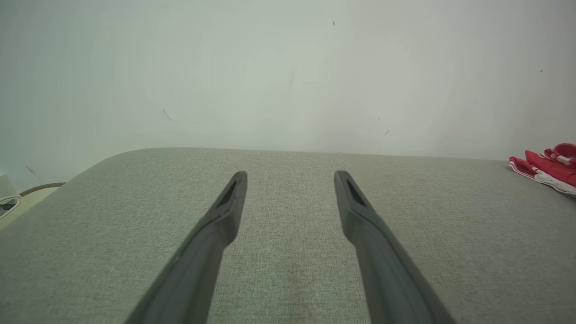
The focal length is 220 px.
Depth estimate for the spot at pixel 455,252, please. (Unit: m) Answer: approx. 0.204m
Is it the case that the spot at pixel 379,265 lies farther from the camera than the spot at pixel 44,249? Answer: nope
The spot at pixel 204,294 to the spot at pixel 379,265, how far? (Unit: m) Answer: approx. 0.052m
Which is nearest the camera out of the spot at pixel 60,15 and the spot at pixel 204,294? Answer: the spot at pixel 204,294
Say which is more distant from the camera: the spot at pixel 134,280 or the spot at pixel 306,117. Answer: the spot at pixel 306,117
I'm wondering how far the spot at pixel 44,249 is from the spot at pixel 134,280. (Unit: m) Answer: approx. 0.111m
